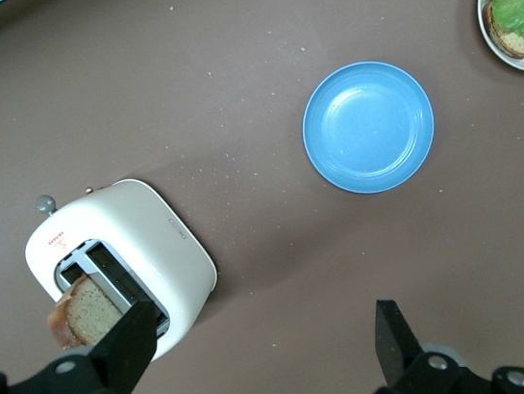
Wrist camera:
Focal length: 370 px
- Estimate how much forward motion is left before the fingertips draw even with the toaster at (119, 235).
[a] 9.3 cm [b] 19.4 cm [c] 28.1 cm [d] 13.4 cm
- c
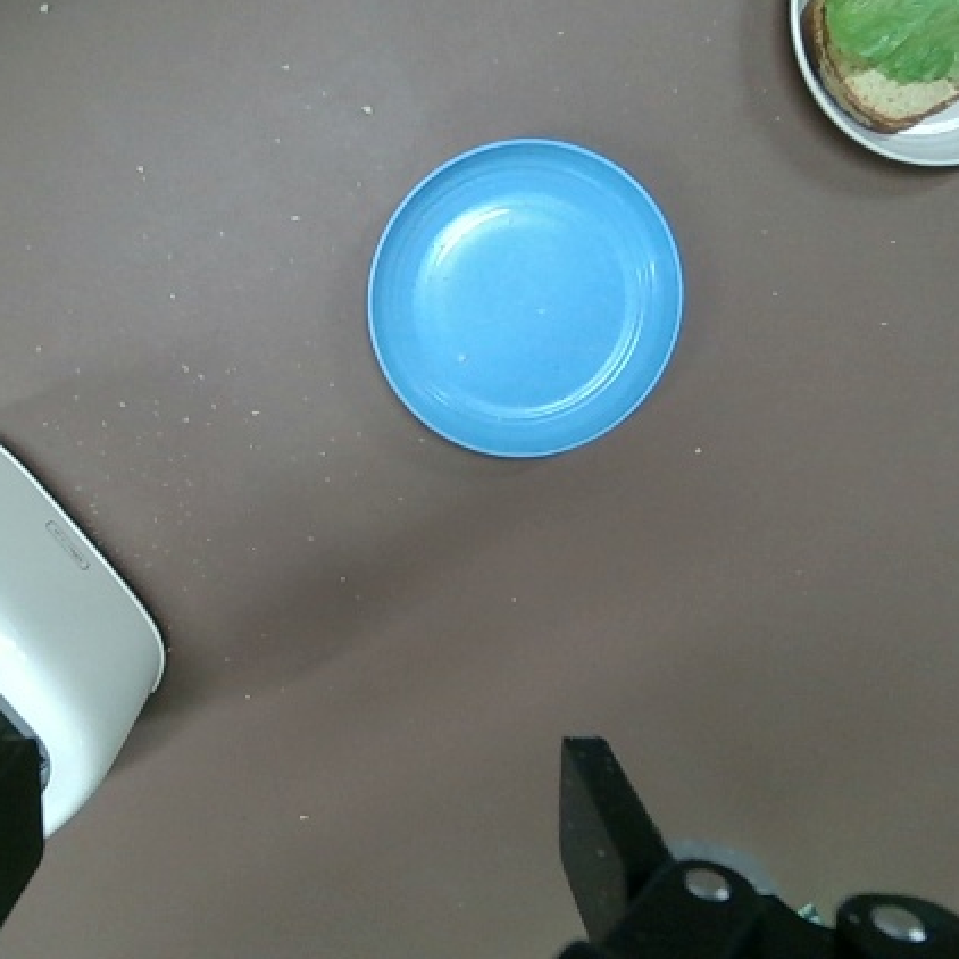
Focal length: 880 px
- Estimate how much forward motion is left before the fingertips draw even with the blue plate at (526, 267).
[a] 20.6 cm [b] 10.4 cm [c] 41.0 cm [d] 81.4 cm
- c
